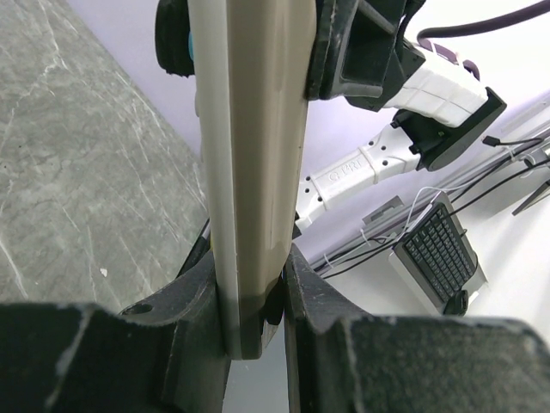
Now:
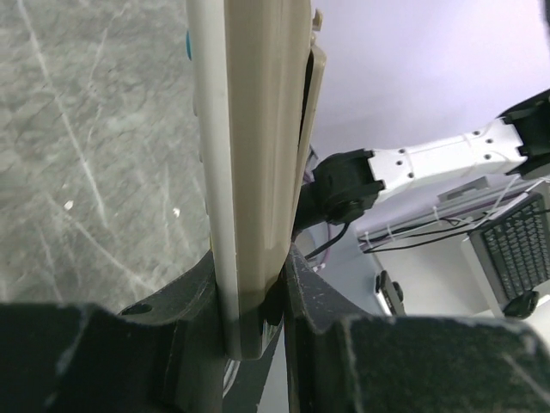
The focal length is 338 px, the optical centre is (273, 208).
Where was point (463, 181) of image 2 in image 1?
[380, 200]
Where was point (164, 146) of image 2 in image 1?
[85, 211]
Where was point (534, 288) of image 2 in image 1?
[462, 287]
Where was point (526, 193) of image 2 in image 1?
[430, 204]
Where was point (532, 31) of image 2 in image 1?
hidden
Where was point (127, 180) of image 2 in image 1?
[47, 248]
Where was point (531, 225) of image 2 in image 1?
[442, 231]
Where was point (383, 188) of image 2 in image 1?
[298, 217]
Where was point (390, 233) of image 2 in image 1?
[328, 261]
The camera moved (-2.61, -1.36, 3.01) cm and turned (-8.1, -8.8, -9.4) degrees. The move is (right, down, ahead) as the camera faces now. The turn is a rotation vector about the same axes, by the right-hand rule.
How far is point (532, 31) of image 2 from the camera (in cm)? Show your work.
In image 1: hidden, so can't triangulate
Estimated depth ≈ 55.6 cm
